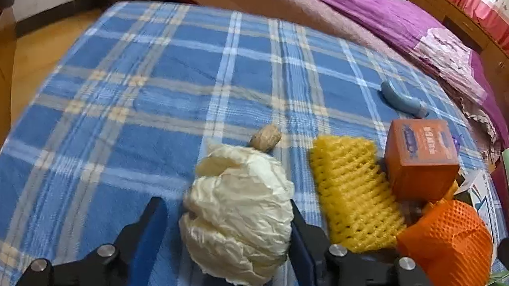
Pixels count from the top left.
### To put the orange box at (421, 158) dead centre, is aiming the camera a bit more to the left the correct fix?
no

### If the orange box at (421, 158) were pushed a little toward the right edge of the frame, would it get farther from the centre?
yes

